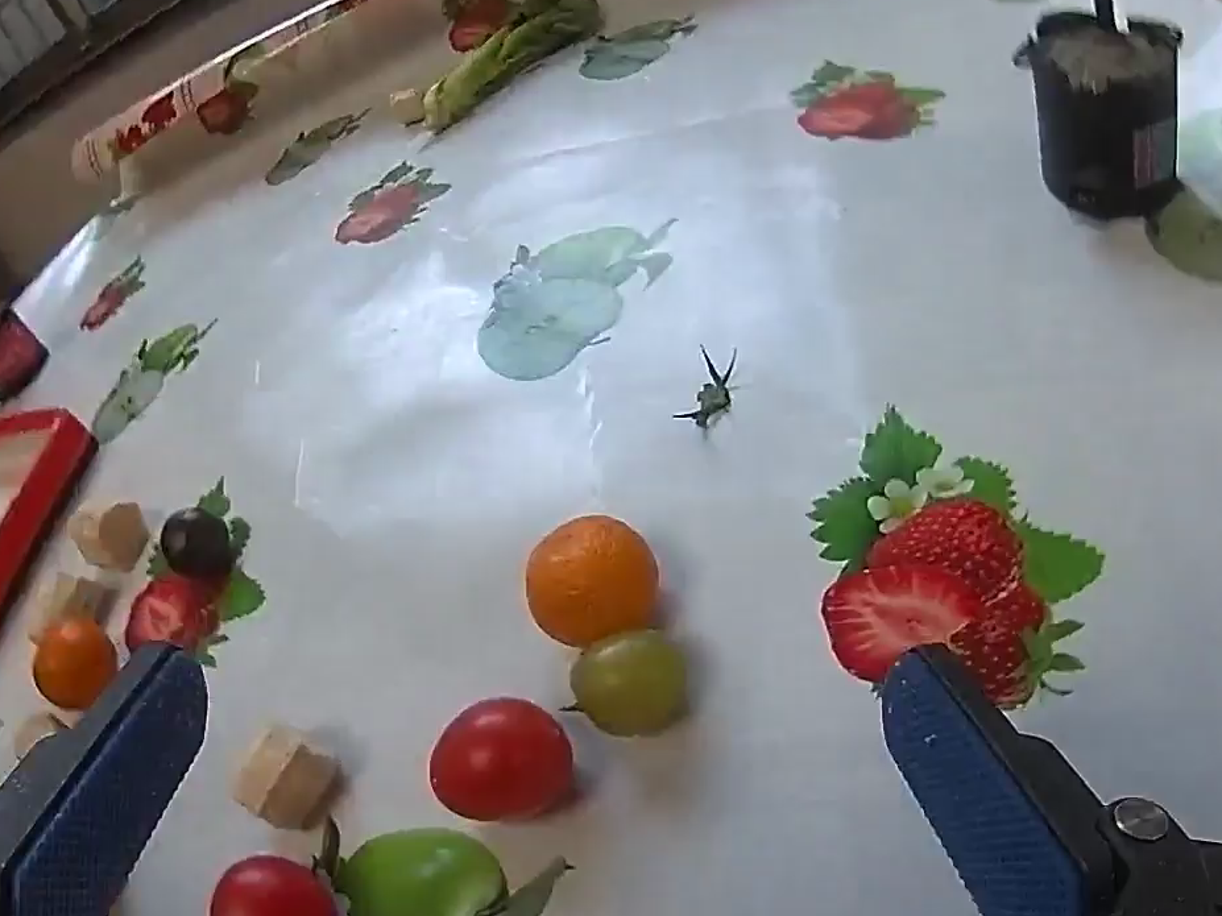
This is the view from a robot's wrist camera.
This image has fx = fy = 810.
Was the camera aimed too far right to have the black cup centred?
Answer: no
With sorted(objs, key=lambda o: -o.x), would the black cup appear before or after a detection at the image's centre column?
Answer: before
